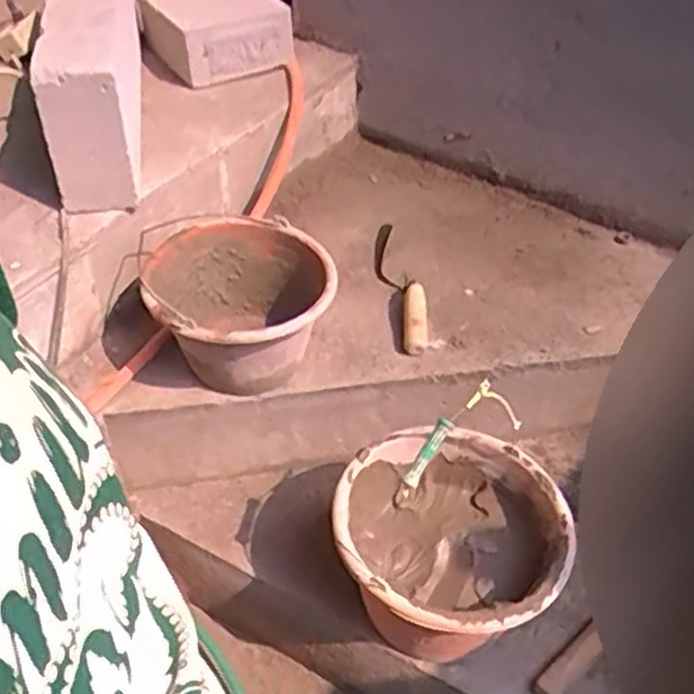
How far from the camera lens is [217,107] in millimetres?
1275

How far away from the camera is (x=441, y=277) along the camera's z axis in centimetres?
123.9

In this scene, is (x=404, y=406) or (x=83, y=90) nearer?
(x=83, y=90)

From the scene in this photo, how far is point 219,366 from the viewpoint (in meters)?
0.988

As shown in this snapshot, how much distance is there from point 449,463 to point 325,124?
27.05 inches

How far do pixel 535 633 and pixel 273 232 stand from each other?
64.7 centimetres

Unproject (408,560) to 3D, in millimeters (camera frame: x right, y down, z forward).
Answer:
(80, 277, 1000)

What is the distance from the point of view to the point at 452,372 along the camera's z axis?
1102mm

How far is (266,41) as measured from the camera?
130.7 centimetres

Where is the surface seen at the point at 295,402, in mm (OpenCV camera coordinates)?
(-73, 78, 1101)

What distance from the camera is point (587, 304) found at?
4.002 ft

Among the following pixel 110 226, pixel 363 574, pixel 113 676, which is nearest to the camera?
pixel 113 676

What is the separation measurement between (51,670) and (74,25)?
959 mm

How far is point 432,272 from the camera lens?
1.251m

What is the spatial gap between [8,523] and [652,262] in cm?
124.9

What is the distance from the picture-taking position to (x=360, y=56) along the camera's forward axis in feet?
4.576

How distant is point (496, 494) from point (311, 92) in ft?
2.417

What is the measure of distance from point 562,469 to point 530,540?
0.311 m

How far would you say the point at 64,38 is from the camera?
0.986 meters

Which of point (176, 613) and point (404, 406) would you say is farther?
point (404, 406)

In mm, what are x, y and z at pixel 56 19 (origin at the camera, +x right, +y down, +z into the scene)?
(-368, -416, 997)

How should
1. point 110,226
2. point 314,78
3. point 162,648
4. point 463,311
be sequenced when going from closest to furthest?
point 162,648 < point 110,226 < point 463,311 < point 314,78

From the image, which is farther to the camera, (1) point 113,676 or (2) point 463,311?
(2) point 463,311
